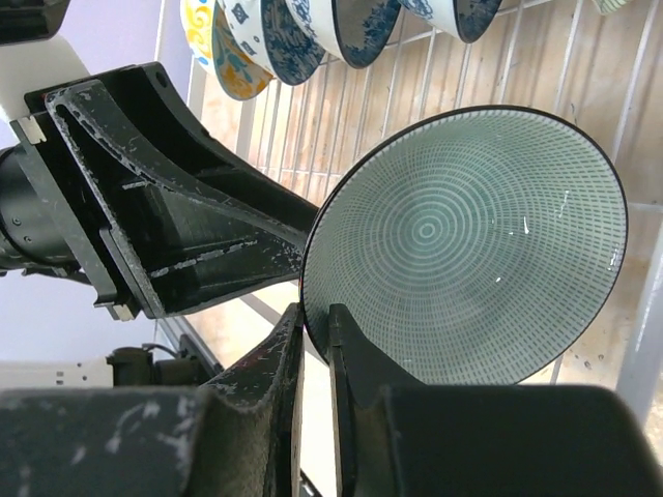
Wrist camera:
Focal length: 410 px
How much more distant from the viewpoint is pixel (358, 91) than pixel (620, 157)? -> 0.159m.
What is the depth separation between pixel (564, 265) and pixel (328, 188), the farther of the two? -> 0.222m.
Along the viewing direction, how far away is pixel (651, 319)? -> 0.176m.
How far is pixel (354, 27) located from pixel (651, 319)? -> 0.221m.
